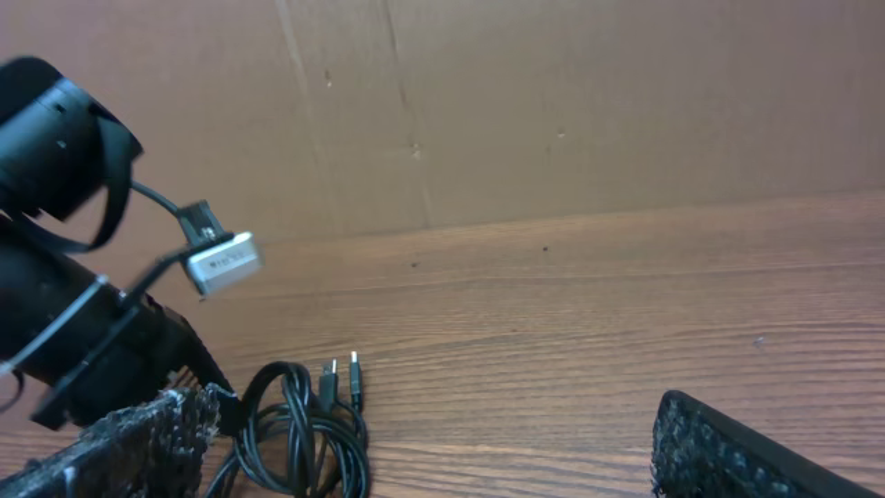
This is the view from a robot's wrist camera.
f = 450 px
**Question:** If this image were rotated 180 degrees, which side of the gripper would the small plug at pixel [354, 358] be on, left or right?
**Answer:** Right.

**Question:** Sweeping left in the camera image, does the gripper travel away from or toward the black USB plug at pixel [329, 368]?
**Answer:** Toward.

